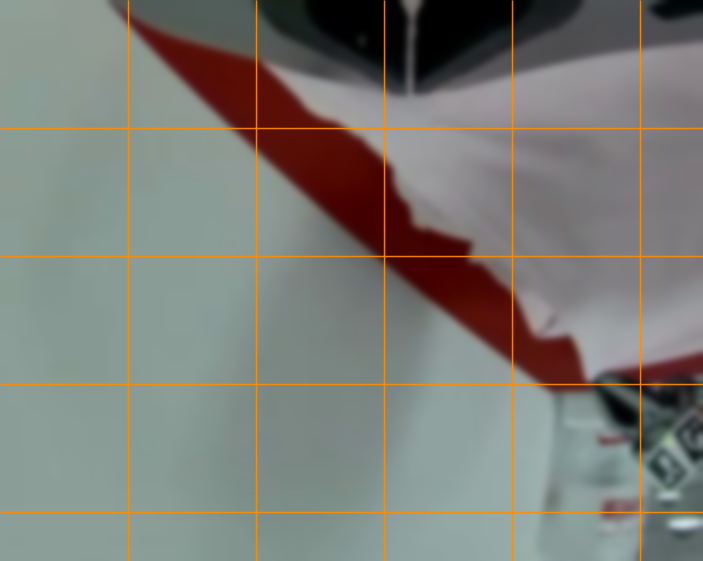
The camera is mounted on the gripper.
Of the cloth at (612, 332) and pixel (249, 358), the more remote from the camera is the cloth at (612, 332).
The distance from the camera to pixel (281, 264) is 0.241 m.
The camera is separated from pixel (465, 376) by 0.390 m.
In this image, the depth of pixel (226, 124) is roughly 0.210 m.
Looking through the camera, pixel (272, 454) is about 0.216 m away.
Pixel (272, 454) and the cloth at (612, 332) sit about 0.396 m from each other.
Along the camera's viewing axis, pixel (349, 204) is 0.245 m out.
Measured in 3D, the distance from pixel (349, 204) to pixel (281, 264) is 0.082 m.
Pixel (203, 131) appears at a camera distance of 0.200 m.
